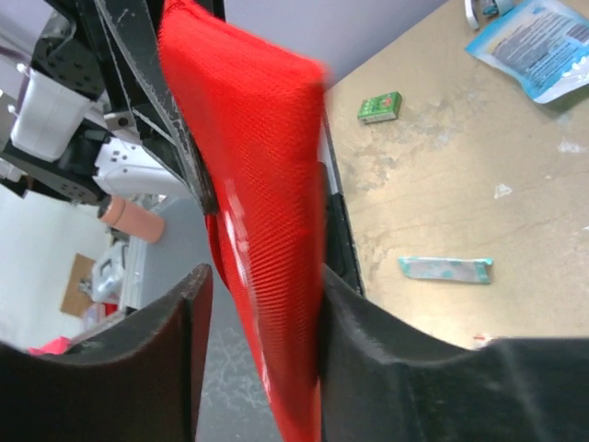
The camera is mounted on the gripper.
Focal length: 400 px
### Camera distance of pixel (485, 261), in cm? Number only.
41

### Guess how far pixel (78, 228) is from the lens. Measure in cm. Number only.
276

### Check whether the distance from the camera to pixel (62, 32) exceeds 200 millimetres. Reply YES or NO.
YES

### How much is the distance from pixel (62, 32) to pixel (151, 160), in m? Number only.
0.22

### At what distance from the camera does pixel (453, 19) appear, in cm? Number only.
58

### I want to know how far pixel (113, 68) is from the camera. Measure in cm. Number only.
21

